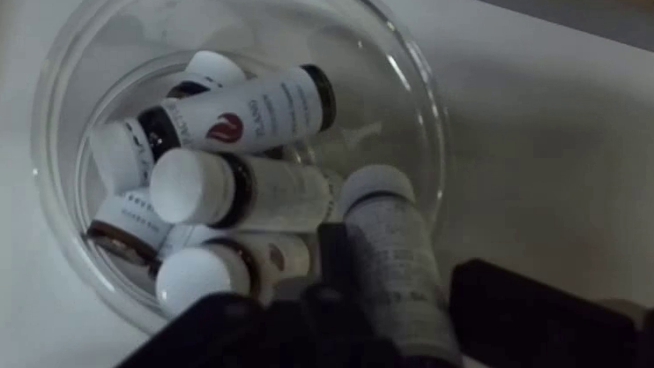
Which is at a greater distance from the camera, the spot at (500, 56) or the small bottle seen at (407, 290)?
the spot at (500, 56)

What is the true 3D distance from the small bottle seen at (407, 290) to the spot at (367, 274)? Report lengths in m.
approximately 0.011 metres

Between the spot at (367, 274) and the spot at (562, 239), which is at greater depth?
the spot at (562, 239)

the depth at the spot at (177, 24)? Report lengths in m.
approximately 0.244 metres

